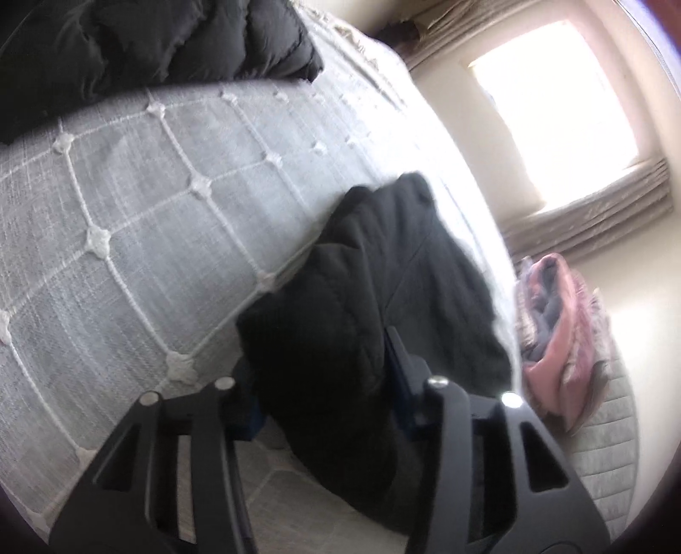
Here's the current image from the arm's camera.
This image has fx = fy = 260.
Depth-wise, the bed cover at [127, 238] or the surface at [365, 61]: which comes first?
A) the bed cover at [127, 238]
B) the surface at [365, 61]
A
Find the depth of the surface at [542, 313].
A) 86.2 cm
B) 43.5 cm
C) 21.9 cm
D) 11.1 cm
A
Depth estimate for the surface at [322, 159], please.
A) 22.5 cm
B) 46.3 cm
A
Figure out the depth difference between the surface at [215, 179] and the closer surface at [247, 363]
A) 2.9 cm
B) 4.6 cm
B
